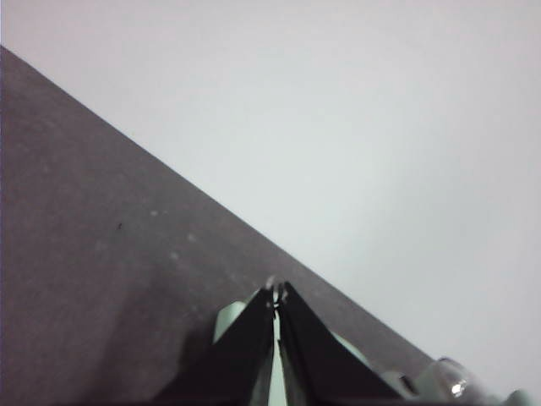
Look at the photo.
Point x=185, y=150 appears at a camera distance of 72 cm.
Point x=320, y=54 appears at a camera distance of 69 cm.
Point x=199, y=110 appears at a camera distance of 70 cm.
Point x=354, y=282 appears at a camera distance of 86 cm.
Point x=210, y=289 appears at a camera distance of 50 cm.
